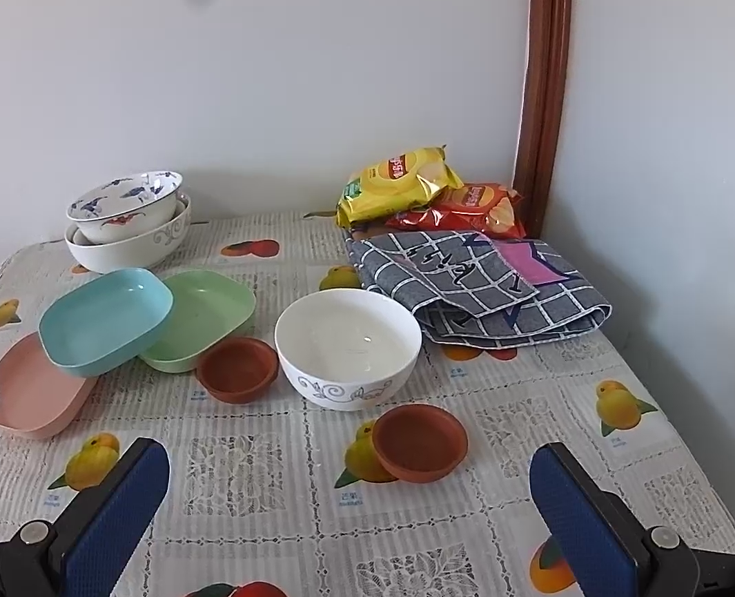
Query: Could you estimate how far the blue plate seen at (104, 318) is from the camera?
Result: 39.7cm
Query: What distance is the surface at (108, 366) from the camera at?
Result: 32.3cm
Query: How far is the white bowl seen at (349, 349) from me, looking through this camera?
Result: 39.4cm
Query: Less than 20cm between the lens and the surface at (63, 415)? (yes/no)
Result: No
Query: Which object has the greater depth, the surface at (301, 348) or the surface at (620, 277)?
Result: The surface at (620, 277)
Query: the depth at the surface at (350, 460)?
Result: 31.9cm
Query: If I'm looking through this camera, how far away is the surface at (535, 123)?
Result: 68.2cm
Query: How far into the scene is the surface at (533, 510), counting from the camera?
Result: 27.8cm
